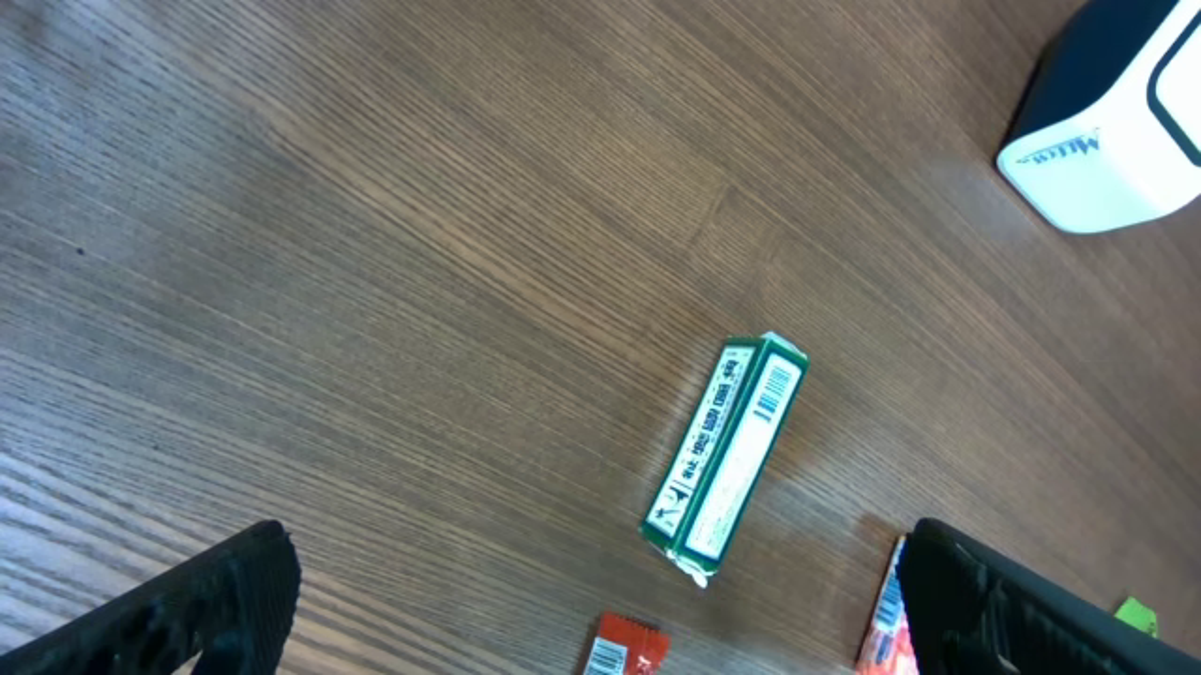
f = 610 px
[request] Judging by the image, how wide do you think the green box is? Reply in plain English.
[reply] Probably around 0.036 m.
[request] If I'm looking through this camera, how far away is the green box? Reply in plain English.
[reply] Depth: 0.236 m.
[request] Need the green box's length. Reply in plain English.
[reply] It measures roughly 0.098 m.
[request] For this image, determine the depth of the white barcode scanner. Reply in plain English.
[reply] Close to 0.307 m.
